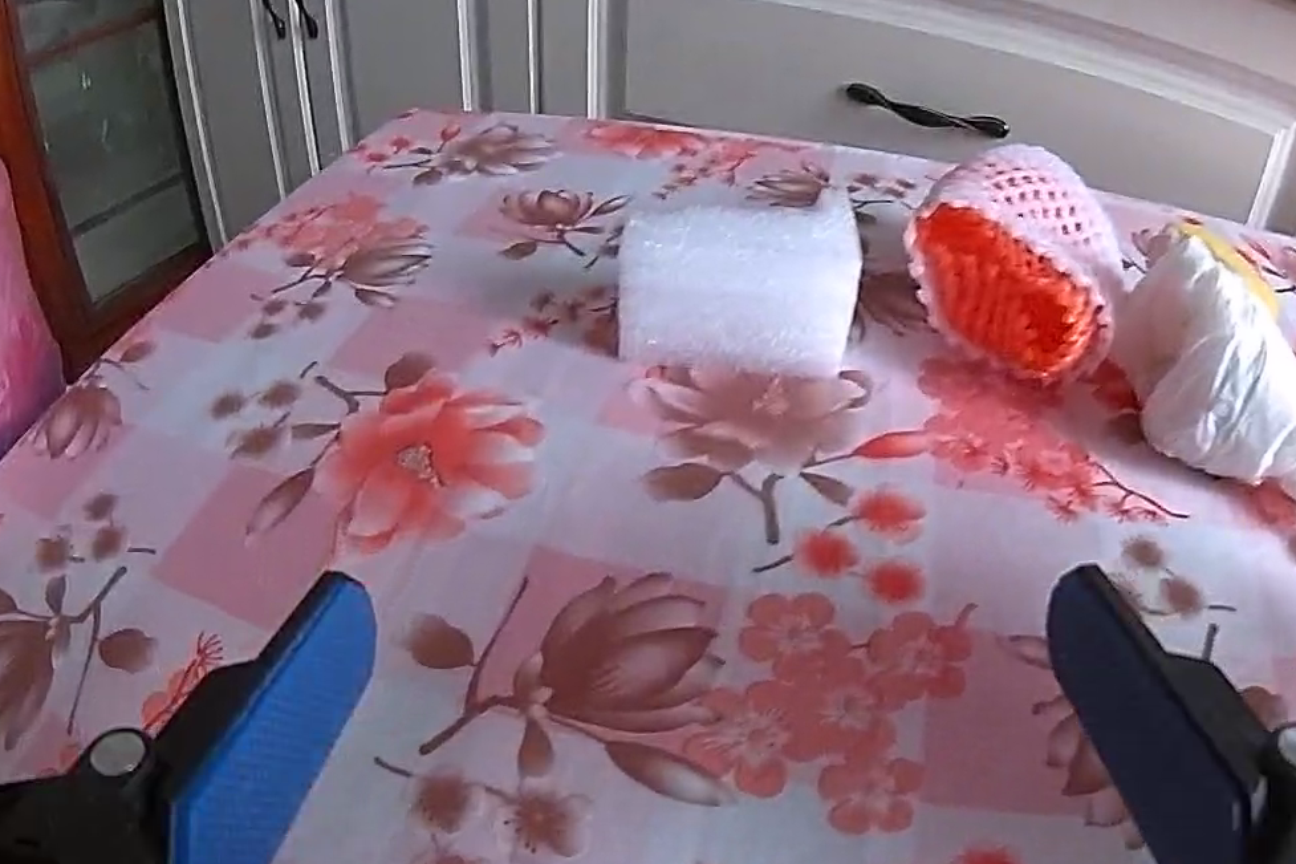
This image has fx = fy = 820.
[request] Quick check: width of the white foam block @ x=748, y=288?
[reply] Around 57 mm, I'd say.
